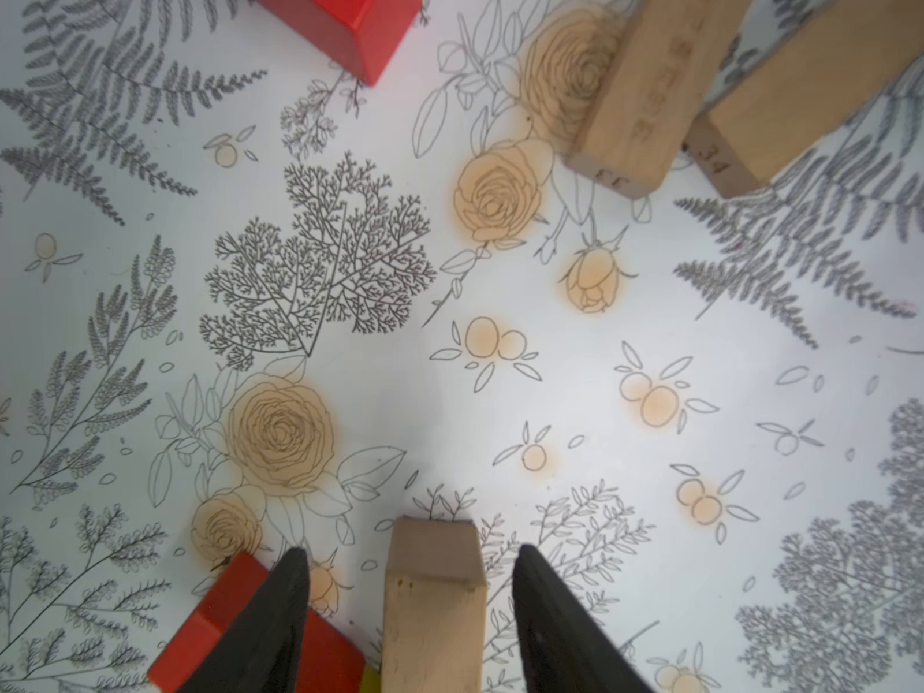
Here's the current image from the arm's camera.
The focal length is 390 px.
How far to the left or right of where the gripper is pointing is the plain wooden block at 859,41? Use meters. Round it.
Answer: Something like 0.12 m right.
How far must the end effector move forward until its tips are level with the red block at 354,30? Use meters. Round it.
Answer: It's 0.06 m.
How far should I advance the hand so its fingertips are level with the plain wooden block at 859,41? Use meters. Round it.
Answer: 0.06 m along the approach axis.
The red block at 354,30, left of the hand or right of it?
Answer: left
